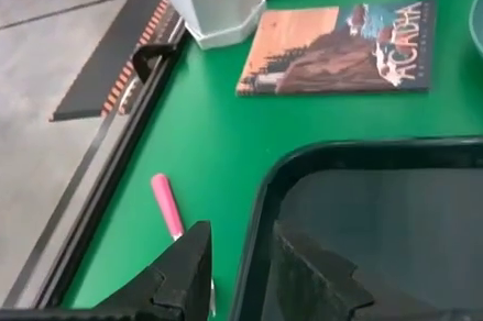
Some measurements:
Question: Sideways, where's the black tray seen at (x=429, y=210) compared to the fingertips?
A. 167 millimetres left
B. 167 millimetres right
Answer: B.

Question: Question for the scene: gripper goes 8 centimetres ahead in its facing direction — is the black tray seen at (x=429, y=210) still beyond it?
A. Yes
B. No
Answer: A.

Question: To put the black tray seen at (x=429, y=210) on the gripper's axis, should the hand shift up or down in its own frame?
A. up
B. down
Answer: B.

